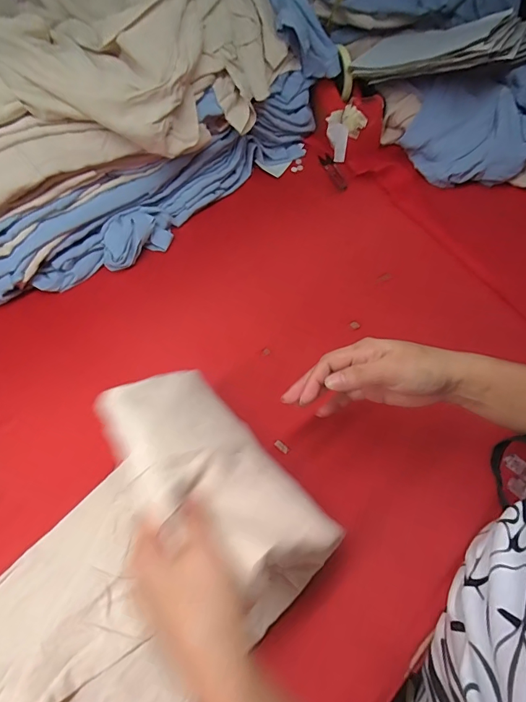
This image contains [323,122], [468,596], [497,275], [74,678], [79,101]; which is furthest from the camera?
[323,122]

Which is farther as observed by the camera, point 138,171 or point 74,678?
point 138,171

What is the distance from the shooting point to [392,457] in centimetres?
43.1

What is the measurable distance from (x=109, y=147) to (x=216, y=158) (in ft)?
0.597

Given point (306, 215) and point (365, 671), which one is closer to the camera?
point (365, 671)

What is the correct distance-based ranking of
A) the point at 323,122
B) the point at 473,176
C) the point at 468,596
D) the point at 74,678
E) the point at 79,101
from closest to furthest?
the point at 468,596
the point at 74,678
the point at 79,101
the point at 473,176
the point at 323,122

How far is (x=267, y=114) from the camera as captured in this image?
0.654 m

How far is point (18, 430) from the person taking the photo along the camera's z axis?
0.486 metres

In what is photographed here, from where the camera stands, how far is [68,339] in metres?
0.537

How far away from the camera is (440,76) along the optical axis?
580mm

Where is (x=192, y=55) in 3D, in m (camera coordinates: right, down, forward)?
(-0.090, -0.381, 0.525)

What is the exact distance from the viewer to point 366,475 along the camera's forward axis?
0.427 meters

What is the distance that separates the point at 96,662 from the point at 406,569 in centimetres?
28.3

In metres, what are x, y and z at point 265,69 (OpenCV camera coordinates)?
(0.004, -0.433, 0.623)

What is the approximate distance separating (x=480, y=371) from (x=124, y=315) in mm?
448

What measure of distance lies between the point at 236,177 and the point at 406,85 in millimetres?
307

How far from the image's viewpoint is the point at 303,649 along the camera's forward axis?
350 mm

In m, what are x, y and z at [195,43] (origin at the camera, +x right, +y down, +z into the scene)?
(-0.087, -0.400, 0.528)

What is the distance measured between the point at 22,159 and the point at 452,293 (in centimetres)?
56.5

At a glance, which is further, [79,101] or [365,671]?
[79,101]

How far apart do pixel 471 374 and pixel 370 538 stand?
191 millimetres

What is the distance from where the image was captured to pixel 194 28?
52.4 cm

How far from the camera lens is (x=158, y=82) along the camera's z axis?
1.618 ft
